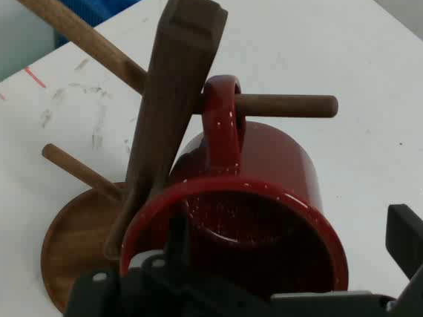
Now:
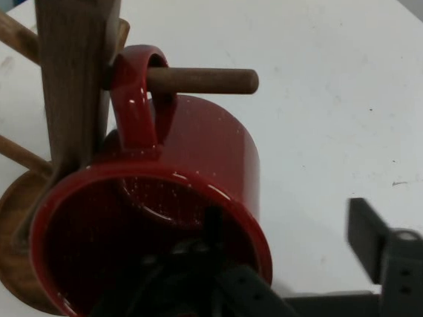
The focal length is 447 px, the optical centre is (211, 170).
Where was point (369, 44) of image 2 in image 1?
[397, 82]
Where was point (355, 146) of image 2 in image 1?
[387, 179]
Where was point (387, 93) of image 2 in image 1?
[416, 128]
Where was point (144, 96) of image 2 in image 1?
[232, 119]
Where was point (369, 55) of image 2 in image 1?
[396, 91]
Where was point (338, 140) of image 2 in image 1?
[370, 172]
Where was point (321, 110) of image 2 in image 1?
[352, 143]
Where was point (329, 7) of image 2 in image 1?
[357, 46]
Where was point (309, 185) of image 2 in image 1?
[343, 216]
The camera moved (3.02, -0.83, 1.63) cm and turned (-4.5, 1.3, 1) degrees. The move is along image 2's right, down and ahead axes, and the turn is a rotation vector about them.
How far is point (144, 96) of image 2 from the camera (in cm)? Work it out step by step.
Same point in image 1: (232, 119)
Lens distortion: small
Corrected for the turn = (232, 119) rotated by (4.5, -1.3, -1) degrees = (221, 83)
Parallax in x = 221 − 144 = 77 px
Pixels from centre = 221 − 211 = 10 px
Depth = (focal length × move right − pixels from centre × move ahead) ÷ parallax = (447 × 3.02 − 10 × 1.63) ÷ 77 = (1349.94 − 16.3) ÷ 77 = 1333.64 ÷ 77 = 17.3 cm
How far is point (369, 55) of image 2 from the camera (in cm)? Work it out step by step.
Same point in image 1: (396, 91)
Lens distortion: small
Corrected for the turn = (396, 91) rotated by (4.5, -1.3, -1) degrees = (386, 52)
Parallax in x = 386 − 369 = 17 px
Pixels from centre = 386 − 211 = 175 px
Depth = (focal length × move right − pixels from centre × move ahead) ÷ parallax = (447 × 3.02 − 175 × 1.63) ÷ 17 = (1349.94 − 285.25) ÷ 17 = 1064.69 ÷ 17 = 62.6 cm
